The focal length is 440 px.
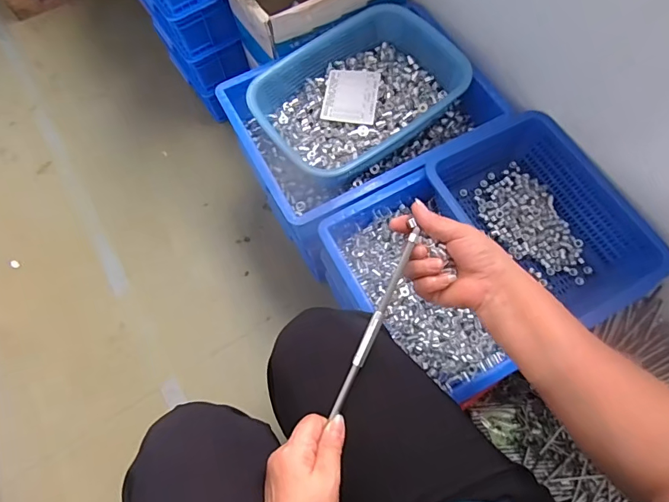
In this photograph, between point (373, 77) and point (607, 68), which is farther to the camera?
point (373, 77)

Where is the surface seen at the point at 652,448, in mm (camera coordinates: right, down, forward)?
(238, 148, 332)

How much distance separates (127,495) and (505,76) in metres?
0.790

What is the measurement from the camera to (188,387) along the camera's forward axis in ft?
2.870

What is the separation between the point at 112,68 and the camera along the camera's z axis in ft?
3.910

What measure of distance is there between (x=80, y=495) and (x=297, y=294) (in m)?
0.548

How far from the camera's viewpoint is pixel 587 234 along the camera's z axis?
0.692m

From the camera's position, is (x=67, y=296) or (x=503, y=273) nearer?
(x=503, y=273)

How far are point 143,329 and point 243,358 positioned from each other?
22.0 cm

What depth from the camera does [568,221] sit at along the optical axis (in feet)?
2.334

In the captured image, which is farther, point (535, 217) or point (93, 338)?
point (93, 338)

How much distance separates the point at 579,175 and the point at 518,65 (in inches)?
7.97

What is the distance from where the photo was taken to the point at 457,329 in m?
0.648

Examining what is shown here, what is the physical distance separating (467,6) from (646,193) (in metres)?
0.404

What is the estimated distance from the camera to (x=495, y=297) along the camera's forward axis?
41.9cm

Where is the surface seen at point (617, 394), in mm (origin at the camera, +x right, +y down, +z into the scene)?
(228, 115, 356)

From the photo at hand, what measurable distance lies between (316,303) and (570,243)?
481 millimetres

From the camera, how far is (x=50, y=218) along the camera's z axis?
1022 millimetres

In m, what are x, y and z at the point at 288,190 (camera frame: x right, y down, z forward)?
(-0.079, -0.105, 0.754)

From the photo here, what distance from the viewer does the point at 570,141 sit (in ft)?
2.211

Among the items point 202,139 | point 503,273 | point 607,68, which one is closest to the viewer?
point 503,273

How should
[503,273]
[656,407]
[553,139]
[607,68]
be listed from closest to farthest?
[656,407] < [503,273] < [607,68] < [553,139]

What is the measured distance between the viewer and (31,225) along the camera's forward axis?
101.9 centimetres
